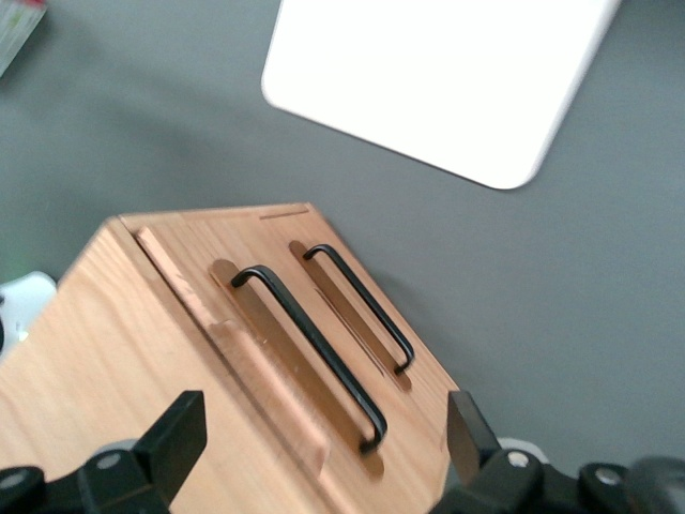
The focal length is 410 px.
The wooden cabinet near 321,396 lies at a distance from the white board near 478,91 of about 40.7cm.
